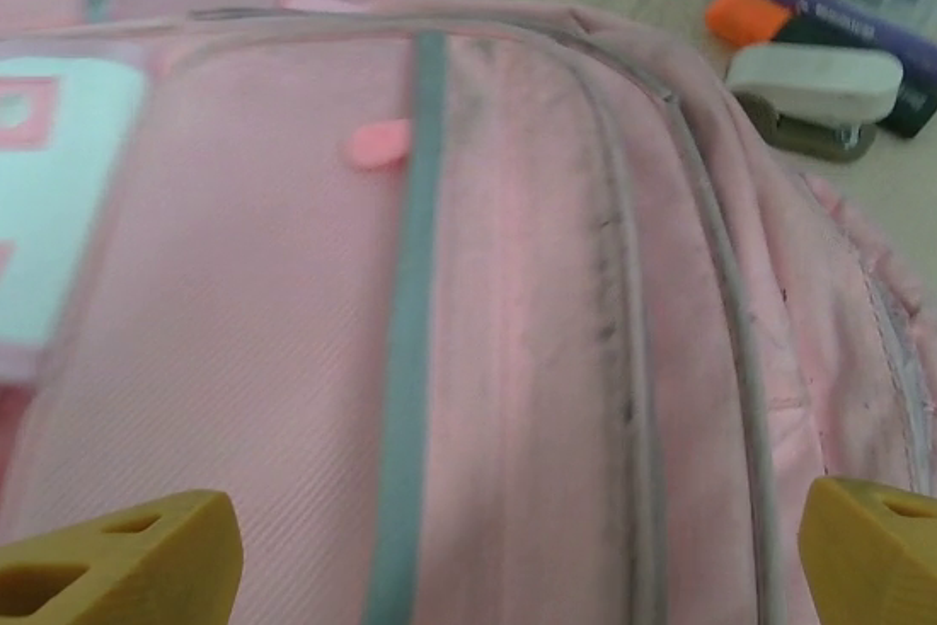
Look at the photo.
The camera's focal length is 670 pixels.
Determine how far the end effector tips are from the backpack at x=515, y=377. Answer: About 5.4 centimetres.
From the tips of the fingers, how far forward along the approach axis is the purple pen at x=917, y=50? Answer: Close to 23.5 centimetres.
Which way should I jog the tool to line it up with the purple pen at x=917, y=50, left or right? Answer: Right, that's it.
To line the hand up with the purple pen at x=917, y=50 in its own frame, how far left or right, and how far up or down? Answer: Go 17.2 centimetres to the right and 3.3 centimetres up.
